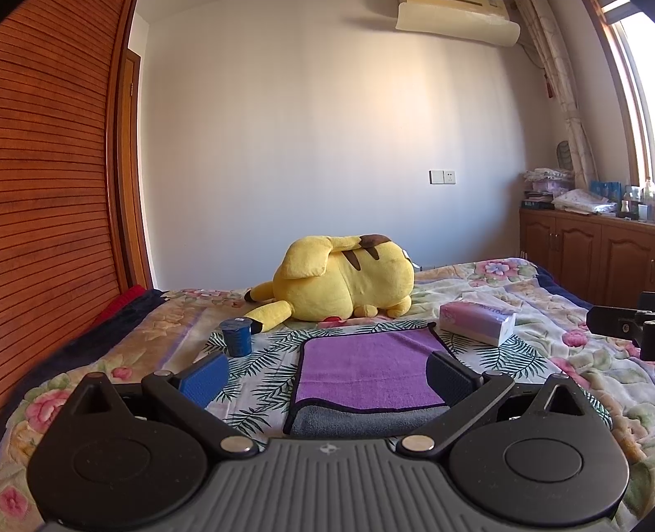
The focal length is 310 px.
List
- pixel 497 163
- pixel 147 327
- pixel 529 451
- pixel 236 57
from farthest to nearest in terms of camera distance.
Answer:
1. pixel 497 163
2. pixel 236 57
3. pixel 147 327
4. pixel 529 451

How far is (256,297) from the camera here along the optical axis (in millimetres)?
912

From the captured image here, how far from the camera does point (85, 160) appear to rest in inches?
24.64

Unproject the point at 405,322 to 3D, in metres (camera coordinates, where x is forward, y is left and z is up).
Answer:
(0.673, -0.176, -0.127)

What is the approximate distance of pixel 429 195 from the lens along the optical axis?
67.29 inches

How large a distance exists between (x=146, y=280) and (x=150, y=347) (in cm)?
132.1

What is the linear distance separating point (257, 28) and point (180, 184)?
44.04 inches

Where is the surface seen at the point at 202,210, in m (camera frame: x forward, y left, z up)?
(1.712, 0.743, 0.338)

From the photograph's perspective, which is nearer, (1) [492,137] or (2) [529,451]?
(2) [529,451]

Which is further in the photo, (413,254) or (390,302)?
(413,254)

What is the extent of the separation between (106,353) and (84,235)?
349 mm

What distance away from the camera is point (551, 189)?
141.7cm

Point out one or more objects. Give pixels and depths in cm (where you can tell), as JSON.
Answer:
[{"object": "wooden wardrobe", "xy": [50, 183]}, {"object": "purple towel", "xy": [368, 370], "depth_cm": 48.0}, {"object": "yellow plush toy", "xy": [347, 278], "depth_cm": 77.5}, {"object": "tissue pack", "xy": [477, 321], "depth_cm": 54.0}, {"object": "blue cup", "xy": [236, 335], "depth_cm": 55.0}]

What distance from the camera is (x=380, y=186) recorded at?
1.700 metres

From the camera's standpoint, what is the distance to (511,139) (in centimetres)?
162.0

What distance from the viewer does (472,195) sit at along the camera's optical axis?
170.3 centimetres

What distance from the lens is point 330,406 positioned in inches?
13.94

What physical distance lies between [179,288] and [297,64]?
1567 mm
